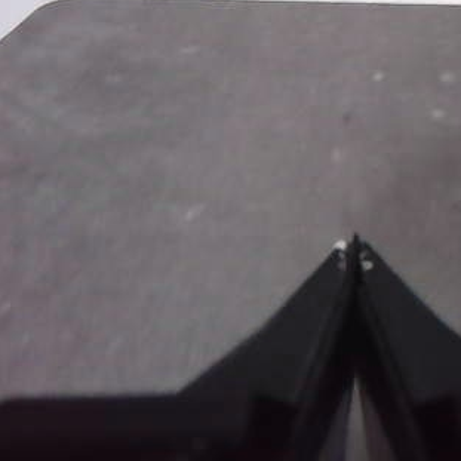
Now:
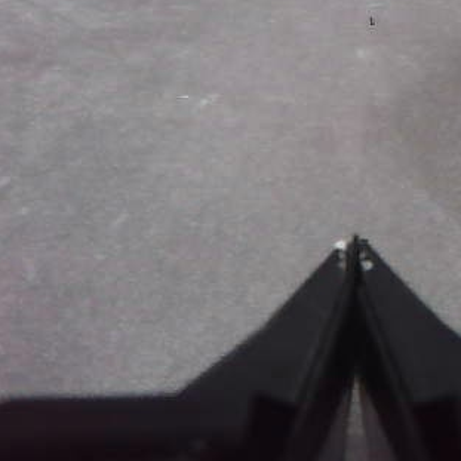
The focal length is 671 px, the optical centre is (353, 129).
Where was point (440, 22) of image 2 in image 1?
[411, 118]
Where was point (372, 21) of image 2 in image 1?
[347, 118]
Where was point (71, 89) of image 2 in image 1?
[66, 204]
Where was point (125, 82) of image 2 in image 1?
[116, 194]
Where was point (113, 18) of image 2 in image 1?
[103, 122]
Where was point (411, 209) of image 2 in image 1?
hidden
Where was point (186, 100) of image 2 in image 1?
[174, 211]
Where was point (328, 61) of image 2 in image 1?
[306, 165]
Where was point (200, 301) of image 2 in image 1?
hidden
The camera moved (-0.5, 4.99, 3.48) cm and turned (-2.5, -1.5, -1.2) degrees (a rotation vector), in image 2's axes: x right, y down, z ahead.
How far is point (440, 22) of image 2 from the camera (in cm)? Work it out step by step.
Same point in image 1: (411, 118)
Lens distortion: small
Corrected for the turn = (411, 118) rotated by (2.5, 1.5, 1.2) degrees = (429, 90)
Shift in y = 90 - 22 = 68 px
Pixels from centre = 90 - 129 = -39 px
Depth = (focal length * move down - pixels from centre * move ahead) / shift = (671 * 4.99 - (-39) * 3.48) / 68 = (3348.29 - (-135.72)) / 68 = 3484.01 / 68 = 51.2 cm
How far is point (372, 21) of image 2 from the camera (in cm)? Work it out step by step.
Same point in image 1: (347, 118)
Lens distortion: small
Corrected for the turn = (347, 118) rotated by (2.5, 1.5, 1.2) degrees = (365, 89)
Shift in y = 89 - 21 = 68 px
Pixels from centre = 89 - 129 = -40 px
Depth = (focal length * move down - pixels from centre * move ahead) / shift = (671 * 4.99 - (-40) * 3.48) / 68 = (3348.29 - (-139.2)) / 68 = 3487.49 / 68 = 51.3 cm
